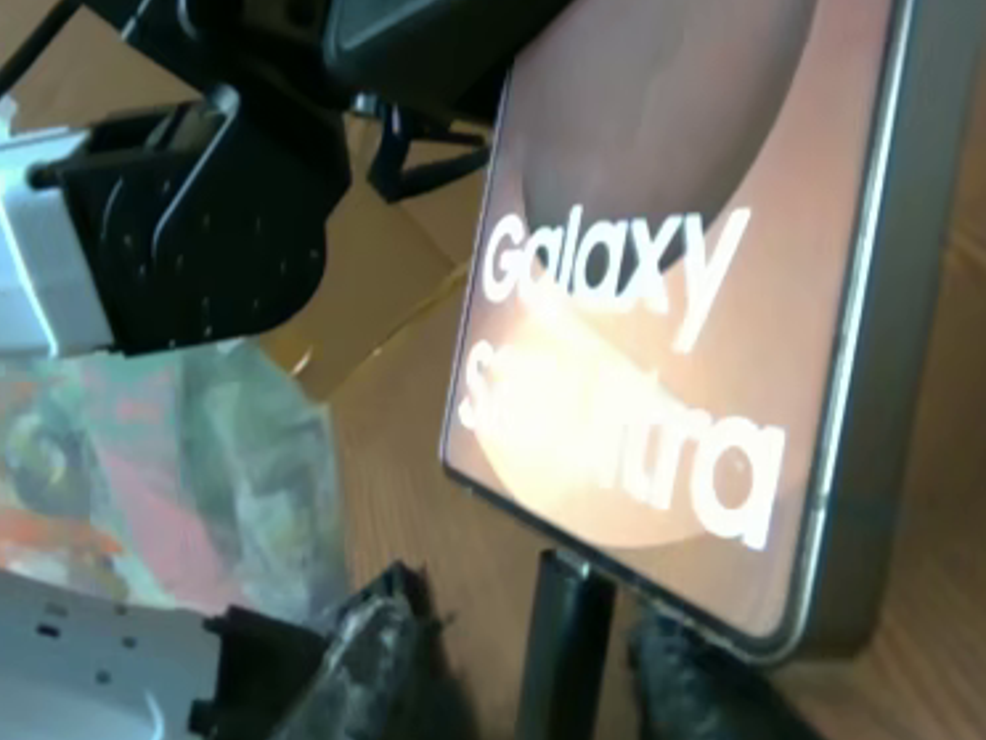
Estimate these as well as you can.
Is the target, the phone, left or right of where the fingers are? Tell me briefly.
Right, as far as I can tell.
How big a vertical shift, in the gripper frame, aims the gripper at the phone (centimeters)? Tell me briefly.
That's 5.8 centimetres up, gripper frame.
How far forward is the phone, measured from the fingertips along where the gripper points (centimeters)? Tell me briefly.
Approx. 0.8 centimetres.
